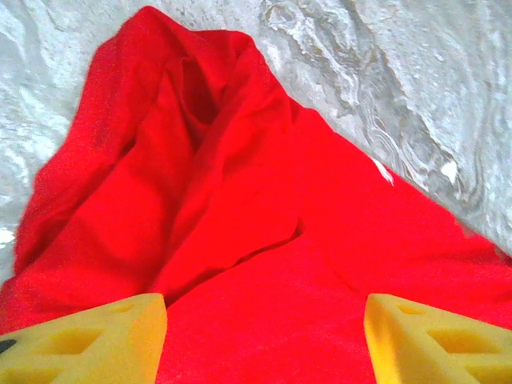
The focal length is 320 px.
Question: How far left or right of the fingertips is the red cloth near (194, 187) in metres? Reply in plain English.
Answer: About 0.043 meters left.

Question: How far must you still advance to be level with the red cloth in metres? Reply in plain English.
Answer: Around 0.108 meters to go.

